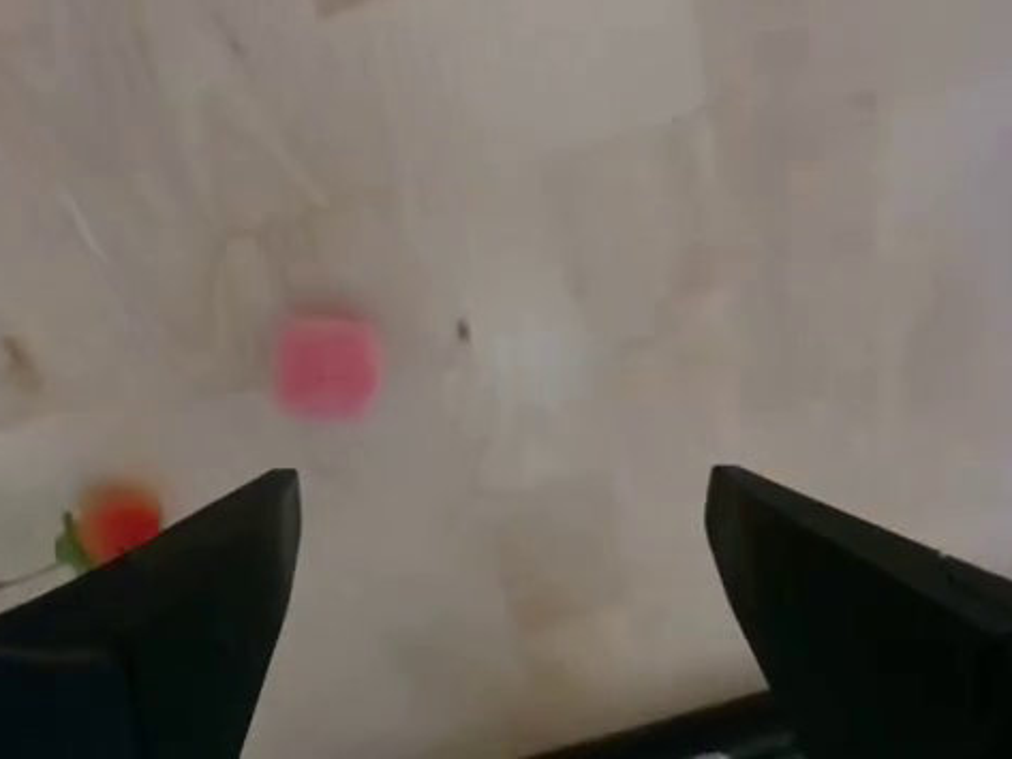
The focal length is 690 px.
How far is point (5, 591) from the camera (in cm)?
23.4
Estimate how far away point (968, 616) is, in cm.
6.0
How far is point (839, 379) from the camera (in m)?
0.23
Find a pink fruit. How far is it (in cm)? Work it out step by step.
Pixel: (326, 364)
Edge pixels: (274, 364), (381, 364)
Size in pixels = 381 - 274 = 107 px
Physical size ~ 3.3 cm
Distance from the camera = focal length * physical size / size in pixels = 690 * 3.3 / 107 = 21.3 cm
